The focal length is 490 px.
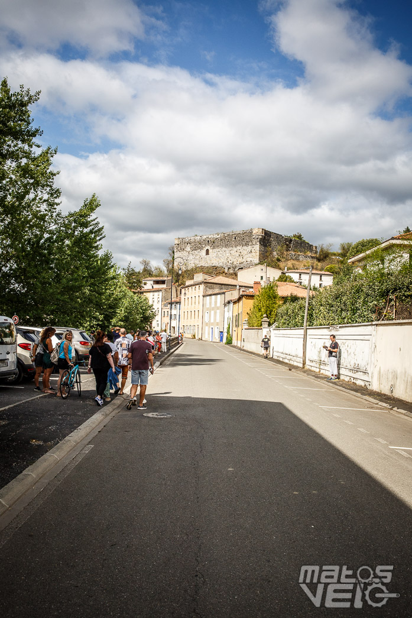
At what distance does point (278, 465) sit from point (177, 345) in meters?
54.8

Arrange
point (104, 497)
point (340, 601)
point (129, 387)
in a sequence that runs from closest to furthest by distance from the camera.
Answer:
point (340, 601)
point (104, 497)
point (129, 387)

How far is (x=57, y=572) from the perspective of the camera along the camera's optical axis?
330cm

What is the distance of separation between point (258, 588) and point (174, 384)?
42.4ft

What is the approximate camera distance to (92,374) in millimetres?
18703

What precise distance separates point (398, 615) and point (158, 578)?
150 cm

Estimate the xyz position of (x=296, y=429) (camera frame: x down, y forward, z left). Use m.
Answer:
(2.17, 8.80, -1.64)

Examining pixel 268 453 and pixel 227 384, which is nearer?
pixel 268 453

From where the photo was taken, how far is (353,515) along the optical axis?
4520mm

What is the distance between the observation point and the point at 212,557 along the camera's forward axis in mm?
3535

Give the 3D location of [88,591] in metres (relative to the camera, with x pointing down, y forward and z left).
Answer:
(1.78, 3.06, 0.74)

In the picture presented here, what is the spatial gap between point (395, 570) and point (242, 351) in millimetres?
49736

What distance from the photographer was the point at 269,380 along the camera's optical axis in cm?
1941

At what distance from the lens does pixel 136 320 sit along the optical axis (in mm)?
57469

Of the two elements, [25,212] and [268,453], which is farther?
[25,212]

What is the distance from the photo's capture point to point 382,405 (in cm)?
1338

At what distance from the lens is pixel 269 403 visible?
12.3 metres

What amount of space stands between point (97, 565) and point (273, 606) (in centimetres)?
125

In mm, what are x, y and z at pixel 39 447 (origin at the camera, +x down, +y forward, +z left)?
(1830, 6430, 2206)

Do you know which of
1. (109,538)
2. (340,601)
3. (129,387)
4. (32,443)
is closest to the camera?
(340,601)

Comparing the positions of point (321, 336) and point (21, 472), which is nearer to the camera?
point (21, 472)

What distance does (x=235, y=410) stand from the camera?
10.8 m

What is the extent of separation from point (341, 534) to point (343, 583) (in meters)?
0.82
